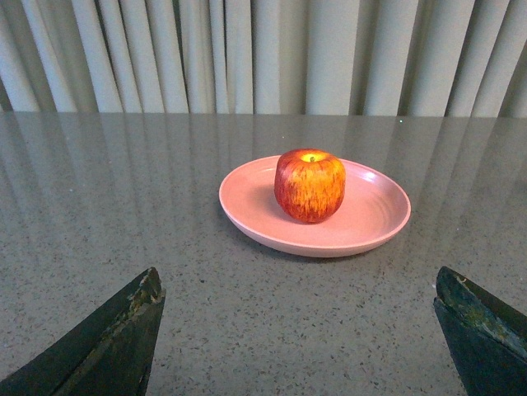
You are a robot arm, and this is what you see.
true width of the apple at (310, 185): 2.7 in
the apple at (310, 185)-the plate at (371, 214) closer to camera: The apple
spatial distance the apple at (310, 185) to the plate at (371, 214): 3.7 in
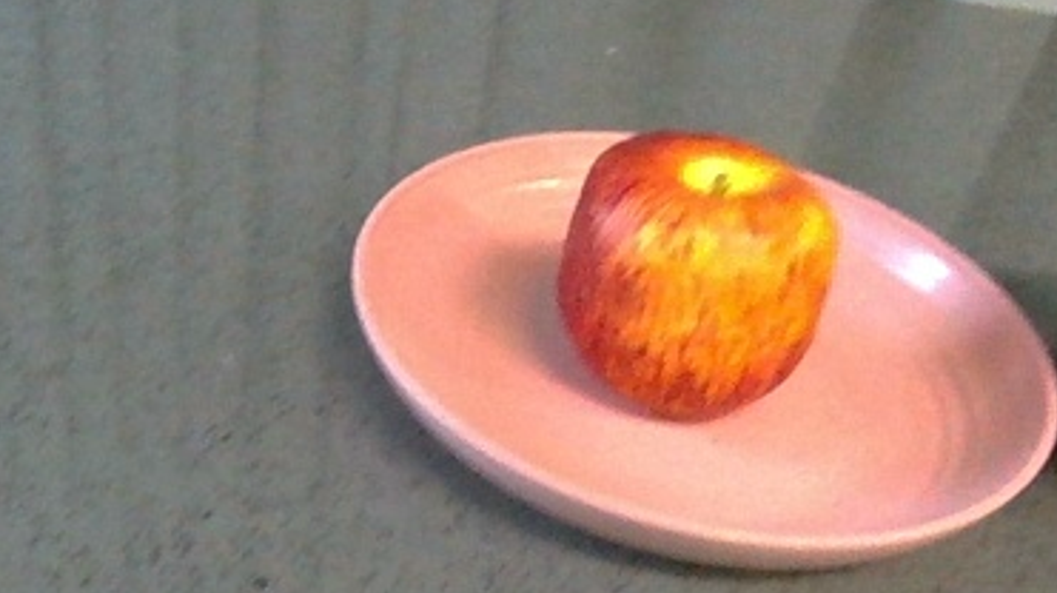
the plate at (457, 300)-the apple at (699, 275) closer to camera: The apple
spatial distance the apple at (699, 275) to the plate at (457, 300): 3.5 in
